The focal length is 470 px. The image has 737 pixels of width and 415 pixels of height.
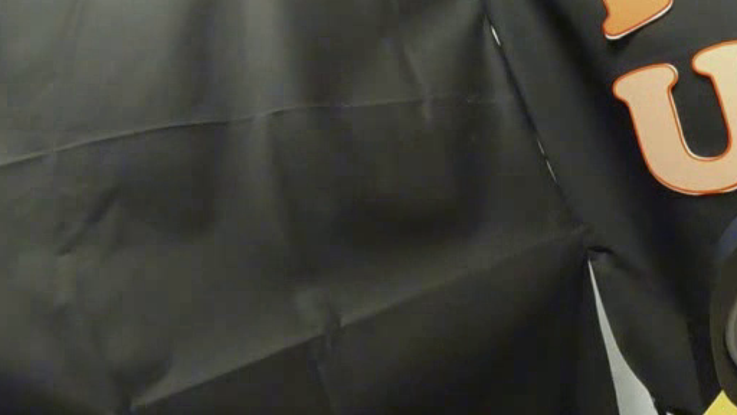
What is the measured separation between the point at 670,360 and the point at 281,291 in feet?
3.032

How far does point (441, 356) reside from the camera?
0.737m

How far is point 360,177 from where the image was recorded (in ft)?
2.565

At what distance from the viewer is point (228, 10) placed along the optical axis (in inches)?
29.10

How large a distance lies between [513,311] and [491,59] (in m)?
0.684

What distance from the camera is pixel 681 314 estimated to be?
84.7cm

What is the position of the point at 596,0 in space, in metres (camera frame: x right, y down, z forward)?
(0.450, -0.542, 0.845)

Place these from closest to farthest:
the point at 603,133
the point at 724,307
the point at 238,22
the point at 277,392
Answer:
the point at 724,307, the point at 277,392, the point at 238,22, the point at 603,133

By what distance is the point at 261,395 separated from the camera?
23.17 inches

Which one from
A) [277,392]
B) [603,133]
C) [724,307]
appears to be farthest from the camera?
[603,133]

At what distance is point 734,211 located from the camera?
2.104ft

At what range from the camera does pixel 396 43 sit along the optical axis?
92.1 cm

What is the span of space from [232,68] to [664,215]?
912 millimetres

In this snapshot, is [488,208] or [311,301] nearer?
[311,301]

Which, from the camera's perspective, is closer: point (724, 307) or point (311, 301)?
point (724, 307)

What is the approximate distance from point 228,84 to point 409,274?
18.43 inches

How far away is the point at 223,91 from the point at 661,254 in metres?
0.958

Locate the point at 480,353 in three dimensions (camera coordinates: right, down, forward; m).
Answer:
(0.189, 0.302, 0.783)

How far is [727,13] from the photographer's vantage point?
57.8 cm

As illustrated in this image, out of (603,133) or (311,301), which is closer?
(311,301)

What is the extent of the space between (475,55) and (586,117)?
31.8 cm

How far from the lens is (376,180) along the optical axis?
2.606 feet

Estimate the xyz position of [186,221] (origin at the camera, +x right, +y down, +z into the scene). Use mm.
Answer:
(-267, 16, 622)
